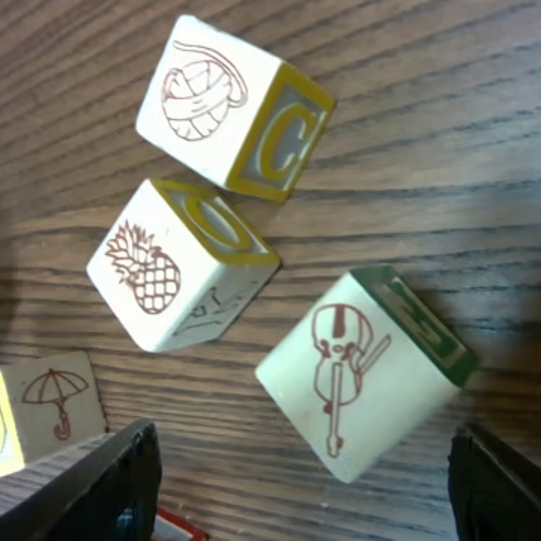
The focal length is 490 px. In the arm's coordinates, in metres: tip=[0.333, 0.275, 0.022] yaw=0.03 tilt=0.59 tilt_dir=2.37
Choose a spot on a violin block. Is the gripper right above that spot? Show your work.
Violin block: pixel (371, 362)
Where the gripper would land: (303, 445)
Error right in the image ≈ 0.014 m
Error up in the image ≈ 0.018 m
Image right, in the arm's axes = (cos(yaw), sin(yaw)) = (cos(0.03), sin(0.03)) = (1.000, 0.030)
Image up, in the arm's axes = (-sin(yaw), cos(yaw)) = (-0.030, 1.000)
Move = error right × image right + error up × image up = 0.014 × (1.000, 0.030) + 0.018 × (-0.030, 1.000) = (0.013, 0.018) m
Target = tip + move = (0.333, 0.275) + (0.013, 0.018) = (0.346, 0.293) m
Length of the move = √(0.013² + 0.018²) = 0.022 m
Lined up (within 0.02 m)? 0.022 ≥ 0.02, so no
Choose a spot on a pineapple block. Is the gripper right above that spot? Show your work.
Pineapple block: pixel (181, 268)
Where the gripper would land: (303, 445)
Error right in the image ≈ -0.031 m
Error up in the image ≈ 0.035 m
Image right, in the arm's axes = (cos(yaw), sin(yaw)) = (cos(0.03), sin(0.03)) = (1.000, 0.030)
Image up, in the arm's axes = (-sin(yaw), cos(yaw)) = (-0.030, 1.000)
Move = error right × image right + error up × image up = -0.031 × (1.000, 0.030) + 0.035 × (-0.030, 1.000) = (-0.032, 0.034) m
Target = tip + move = (0.333, 0.275) + (-0.032, 0.034) = (0.301, 0.309) m
Length of the move = √((-0.032)² + 0.034²) = 0.047 m
Lined up (within 0.02 m)? 0.047 ≥ 0.02, so no
